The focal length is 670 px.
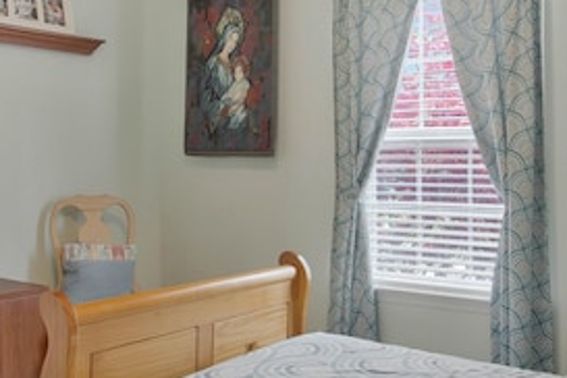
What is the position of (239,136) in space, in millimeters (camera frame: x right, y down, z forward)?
(-246, -323, 4074)

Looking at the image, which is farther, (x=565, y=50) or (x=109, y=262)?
(x=109, y=262)

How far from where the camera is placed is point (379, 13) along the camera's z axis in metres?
3.44

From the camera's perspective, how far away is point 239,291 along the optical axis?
251 centimetres

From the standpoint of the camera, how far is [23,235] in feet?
13.1

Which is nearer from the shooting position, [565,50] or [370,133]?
[565,50]

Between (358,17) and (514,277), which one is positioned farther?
(358,17)

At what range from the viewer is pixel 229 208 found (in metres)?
4.21

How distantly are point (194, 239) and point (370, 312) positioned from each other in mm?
1404

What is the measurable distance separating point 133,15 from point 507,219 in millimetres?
2844

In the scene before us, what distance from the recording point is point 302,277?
2751 mm

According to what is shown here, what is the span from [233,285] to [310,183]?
1.45 m

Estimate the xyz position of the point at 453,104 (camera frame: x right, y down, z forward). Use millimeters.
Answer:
(872, -429, 3297)

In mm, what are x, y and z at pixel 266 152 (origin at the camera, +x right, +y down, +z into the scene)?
(-83, -217, 3960)

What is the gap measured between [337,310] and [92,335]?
175cm

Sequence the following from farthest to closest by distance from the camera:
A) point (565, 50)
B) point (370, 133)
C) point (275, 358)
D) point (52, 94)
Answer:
point (52, 94) > point (370, 133) > point (565, 50) > point (275, 358)

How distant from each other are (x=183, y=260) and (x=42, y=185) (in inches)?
38.6

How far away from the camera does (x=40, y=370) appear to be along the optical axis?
6.92ft

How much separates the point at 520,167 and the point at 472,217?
42 cm

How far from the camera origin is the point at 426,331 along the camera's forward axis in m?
3.40

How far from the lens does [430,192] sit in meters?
3.41

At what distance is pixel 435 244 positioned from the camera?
3397 millimetres

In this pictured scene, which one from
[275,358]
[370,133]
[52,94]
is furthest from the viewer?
[52,94]
